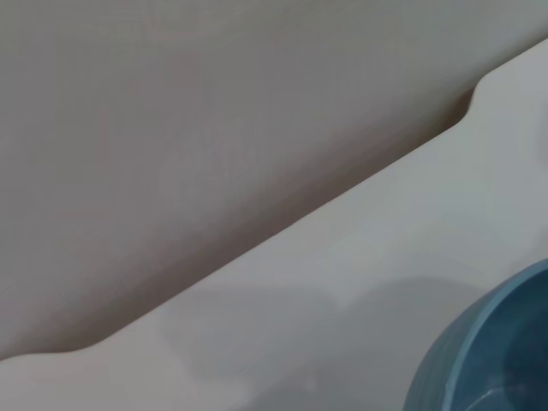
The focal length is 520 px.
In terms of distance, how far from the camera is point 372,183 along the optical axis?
0.378 m

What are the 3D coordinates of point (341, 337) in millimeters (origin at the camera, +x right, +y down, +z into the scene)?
(44, 79, 317)

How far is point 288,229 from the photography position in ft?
1.188

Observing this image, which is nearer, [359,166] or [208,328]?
[208,328]

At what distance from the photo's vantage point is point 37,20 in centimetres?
18.6

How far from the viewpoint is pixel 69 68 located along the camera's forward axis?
208 mm

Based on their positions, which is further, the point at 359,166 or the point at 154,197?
the point at 359,166

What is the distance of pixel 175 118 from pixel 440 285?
19.5 centimetres

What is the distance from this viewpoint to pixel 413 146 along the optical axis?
0.453 meters

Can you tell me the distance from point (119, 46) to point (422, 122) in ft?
0.943

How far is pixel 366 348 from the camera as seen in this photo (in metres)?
0.312

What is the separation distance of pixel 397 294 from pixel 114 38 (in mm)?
223

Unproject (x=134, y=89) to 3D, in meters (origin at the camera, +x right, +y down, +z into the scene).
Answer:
(-0.060, -0.053, 0.233)

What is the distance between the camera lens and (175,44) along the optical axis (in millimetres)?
230

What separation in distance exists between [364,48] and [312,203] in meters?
0.137

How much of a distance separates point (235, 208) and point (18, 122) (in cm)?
16.7

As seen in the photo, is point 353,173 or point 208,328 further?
point 353,173

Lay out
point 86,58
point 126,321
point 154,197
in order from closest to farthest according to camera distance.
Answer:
point 86,58, point 154,197, point 126,321

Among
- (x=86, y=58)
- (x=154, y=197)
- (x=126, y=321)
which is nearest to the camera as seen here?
(x=86, y=58)

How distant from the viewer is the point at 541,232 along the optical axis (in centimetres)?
35.0

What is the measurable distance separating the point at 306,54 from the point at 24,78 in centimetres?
14.7

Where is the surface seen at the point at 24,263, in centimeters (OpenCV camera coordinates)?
(-12.6, 2.9, 27.2)

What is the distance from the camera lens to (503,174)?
377 mm
